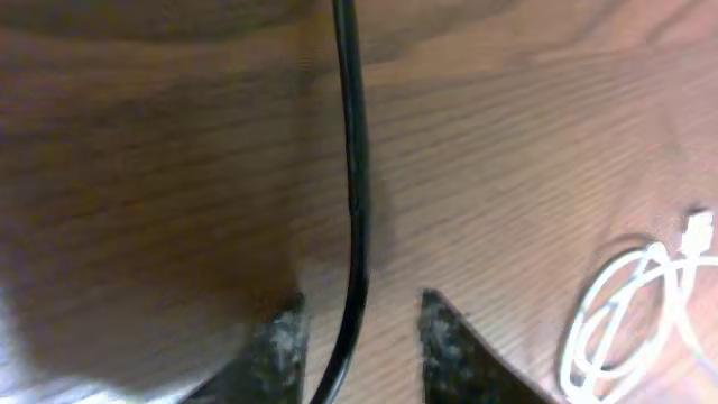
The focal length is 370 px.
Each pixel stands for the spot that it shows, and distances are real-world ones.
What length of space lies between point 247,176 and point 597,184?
14.8cm

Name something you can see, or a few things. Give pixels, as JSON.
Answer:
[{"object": "strand", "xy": [353, 146]}]

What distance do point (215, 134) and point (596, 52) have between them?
0.137 meters

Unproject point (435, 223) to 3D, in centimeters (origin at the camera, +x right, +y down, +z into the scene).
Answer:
(2.5, 0.7, 11.4)

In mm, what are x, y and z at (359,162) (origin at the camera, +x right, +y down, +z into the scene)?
(1, -10, 95)

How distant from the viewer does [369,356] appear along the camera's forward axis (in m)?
0.113

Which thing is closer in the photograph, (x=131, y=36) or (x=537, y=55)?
(x=131, y=36)

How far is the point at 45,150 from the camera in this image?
6.4 centimetres

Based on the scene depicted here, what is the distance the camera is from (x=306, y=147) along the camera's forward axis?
0.087m

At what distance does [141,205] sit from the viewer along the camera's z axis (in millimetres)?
73

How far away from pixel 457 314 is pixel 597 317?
153 mm

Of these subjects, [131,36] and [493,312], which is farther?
[493,312]

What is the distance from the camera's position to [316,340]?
0.334 ft

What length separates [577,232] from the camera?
0.516ft

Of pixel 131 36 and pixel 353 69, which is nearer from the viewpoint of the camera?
pixel 131 36

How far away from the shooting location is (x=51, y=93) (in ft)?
0.204

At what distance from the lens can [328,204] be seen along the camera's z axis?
9.3cm

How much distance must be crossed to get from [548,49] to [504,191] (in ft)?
0.160
